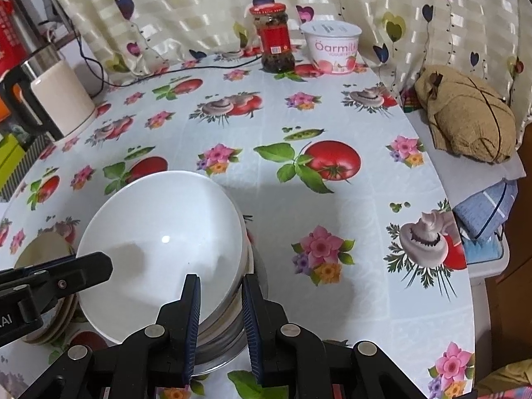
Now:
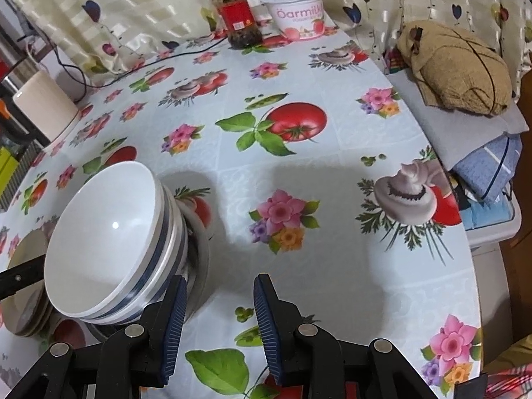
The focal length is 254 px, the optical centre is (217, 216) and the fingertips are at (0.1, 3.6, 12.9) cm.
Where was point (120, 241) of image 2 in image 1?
[163, 257]
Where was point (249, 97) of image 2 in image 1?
[286, 127]
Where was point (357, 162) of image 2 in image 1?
[386, 207]
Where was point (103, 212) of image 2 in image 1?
[148, 221]
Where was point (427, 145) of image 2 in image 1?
[444, 198]
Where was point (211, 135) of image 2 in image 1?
[250, 161]
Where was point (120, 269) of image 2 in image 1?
[159, 289]
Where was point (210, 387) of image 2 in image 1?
out of view
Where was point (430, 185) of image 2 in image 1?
[444, 234]
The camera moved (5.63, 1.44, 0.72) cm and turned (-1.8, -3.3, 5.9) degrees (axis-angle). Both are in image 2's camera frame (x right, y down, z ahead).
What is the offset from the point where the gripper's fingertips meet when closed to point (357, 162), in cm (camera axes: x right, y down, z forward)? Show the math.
Match in image 1: (386, 207)
Lens distortion: too large to triangulate
Estimated depth ≈ 19.8 cm
Right of the camera ≈ 12.5 cm
Down from the camera ≈ -4.8 cm
Offset = (right, down, depth) − fingertips = (12.5, -4.8, 19.8) − (0.1, 3.6, 12.9) = (12.4, -8.4, 6.9) cm
Between the fingers? no
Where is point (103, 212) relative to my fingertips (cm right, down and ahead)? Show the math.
Match in image 1: (148, 221)
Lens distortion: too large to triangulate
Estimated depth ≈ 18.7 cm
Right of the camera ≈ -9.0 cm
Down from the camera ≈ -0.3 cm
Offset = (right, down, depth) − fingertips = (-9.0, -0.3, 18.7) − (0.1, 3.6, 12.9) = (-9.1, -3.9, 5.8) cm
Between the fingers? no
